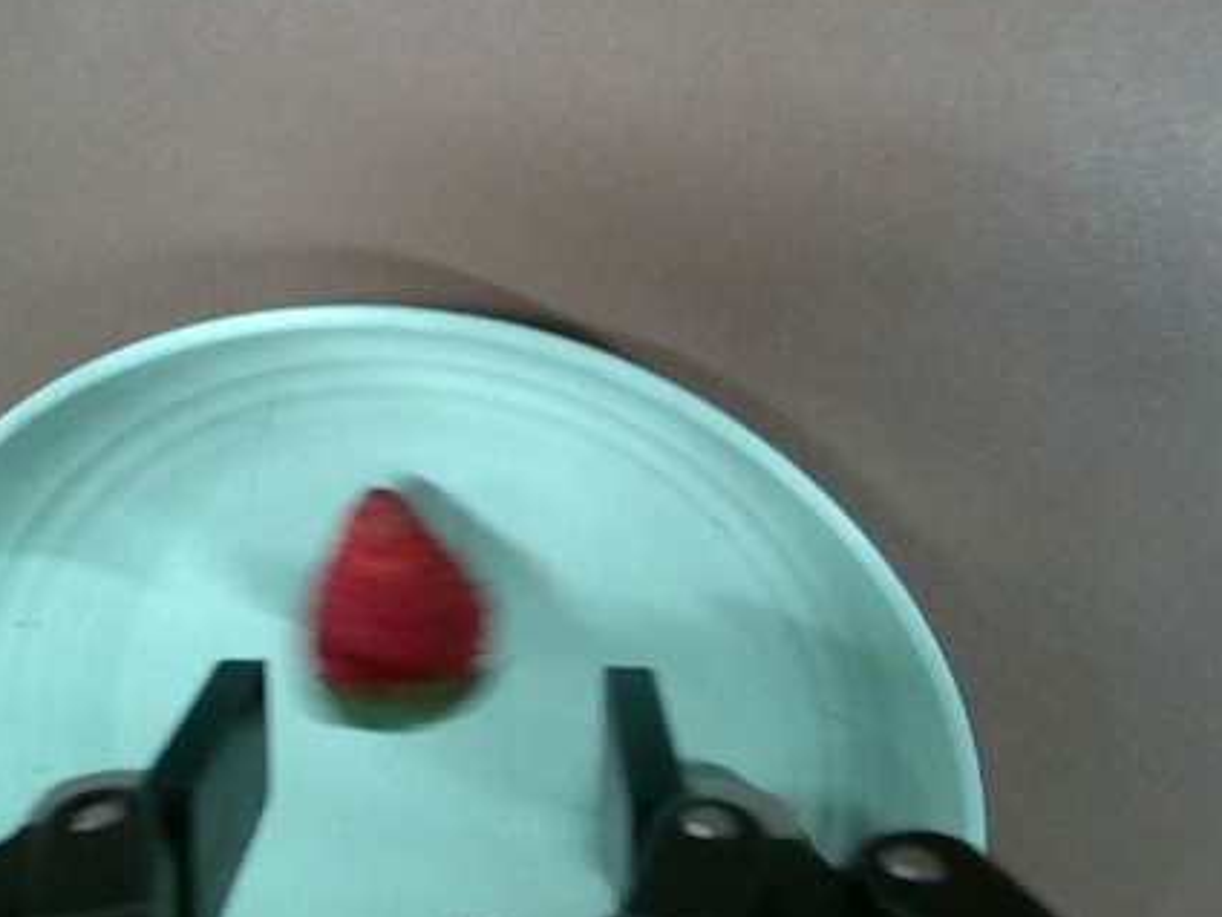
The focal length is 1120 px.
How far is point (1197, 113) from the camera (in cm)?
17.3
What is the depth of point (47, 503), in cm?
19.5
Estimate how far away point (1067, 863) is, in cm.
21.2
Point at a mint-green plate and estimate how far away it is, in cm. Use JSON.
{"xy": [131, 534], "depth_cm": 20.2}
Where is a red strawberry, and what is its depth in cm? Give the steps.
Position in the image: (399, 618)
Edge pixels: (382, 488), (406, 688)
Span in the image = sqrt((406 - 382)**2 + (688 - 488)**2) = 201 px
Physical span ~ 3.4 cm
Depth = focal length * physical span / span in the image = 1120 * 3.4 / 201 = 18.9 cm
